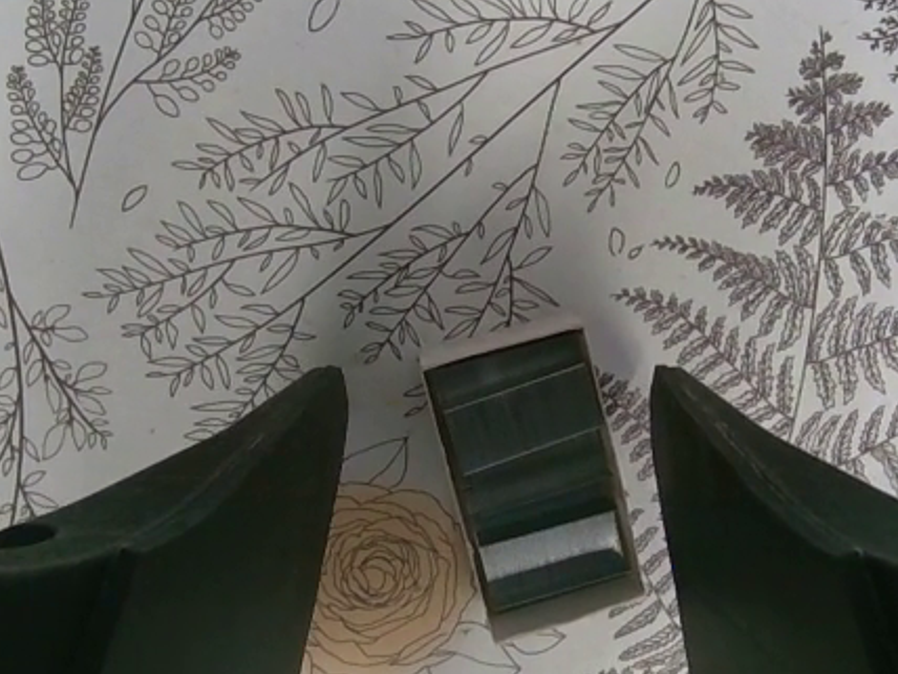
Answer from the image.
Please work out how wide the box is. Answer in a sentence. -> The box is approximately 3 centimetres in width.
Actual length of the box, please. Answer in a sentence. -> The object referred to as the box is roughly 5 centimetres long.
